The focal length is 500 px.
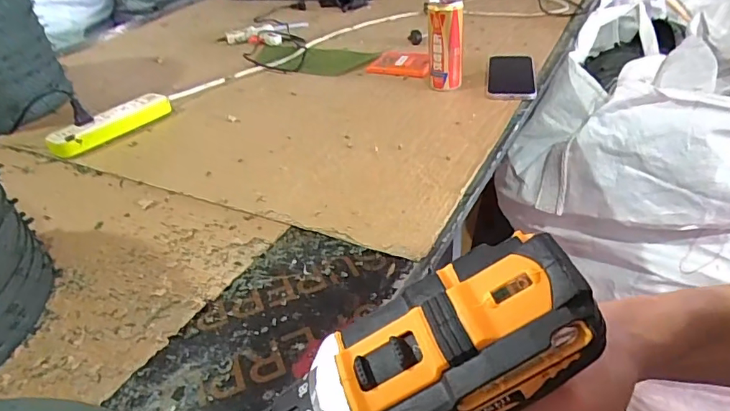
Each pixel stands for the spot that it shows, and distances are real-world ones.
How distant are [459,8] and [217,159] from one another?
1.487 ft

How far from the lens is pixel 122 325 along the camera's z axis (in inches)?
19.59

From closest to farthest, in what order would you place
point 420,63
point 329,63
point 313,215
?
point 313,215 → point 420,63 → point 329,63

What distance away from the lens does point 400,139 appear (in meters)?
0.745

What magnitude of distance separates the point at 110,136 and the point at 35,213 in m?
0.213

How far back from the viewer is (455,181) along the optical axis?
64.9cm

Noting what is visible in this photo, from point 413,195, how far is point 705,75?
64.0cm

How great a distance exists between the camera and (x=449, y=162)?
687mm

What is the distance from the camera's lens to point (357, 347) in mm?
204

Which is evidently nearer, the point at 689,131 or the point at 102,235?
the point at 102,235

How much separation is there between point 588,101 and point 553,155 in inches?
5.10

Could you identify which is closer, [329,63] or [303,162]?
[303,162]

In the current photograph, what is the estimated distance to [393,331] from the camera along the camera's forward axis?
0.200 meters

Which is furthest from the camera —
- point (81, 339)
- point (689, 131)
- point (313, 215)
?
point (689, 131)

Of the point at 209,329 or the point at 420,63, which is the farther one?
the point at 420,63

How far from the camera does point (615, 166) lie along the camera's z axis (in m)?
0.823

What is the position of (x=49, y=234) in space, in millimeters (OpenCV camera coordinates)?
(-403, 37, 634)

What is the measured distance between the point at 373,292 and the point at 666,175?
54.1 cm

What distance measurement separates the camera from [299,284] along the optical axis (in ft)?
1.718

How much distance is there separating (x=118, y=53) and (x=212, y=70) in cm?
29.3

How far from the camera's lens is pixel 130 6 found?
240.3 centimetres

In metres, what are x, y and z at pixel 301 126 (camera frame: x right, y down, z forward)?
(-0.106, -0.133, 0.837)

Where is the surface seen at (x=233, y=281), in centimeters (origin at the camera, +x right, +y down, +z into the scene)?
(-14.2, 8.2, 53.8)
